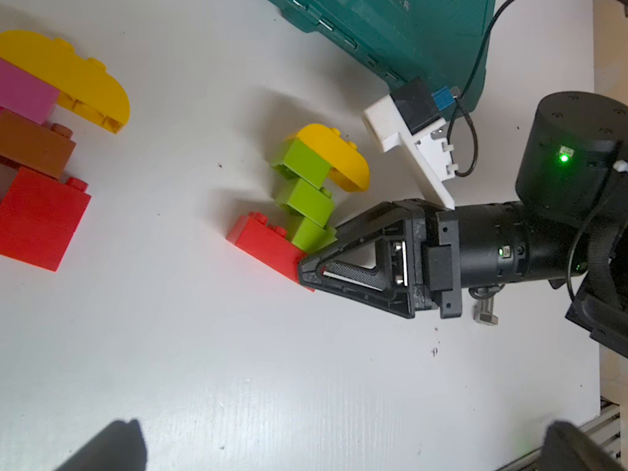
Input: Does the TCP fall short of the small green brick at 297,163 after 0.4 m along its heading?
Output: nope
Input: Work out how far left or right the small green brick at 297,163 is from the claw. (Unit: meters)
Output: 0.031 left
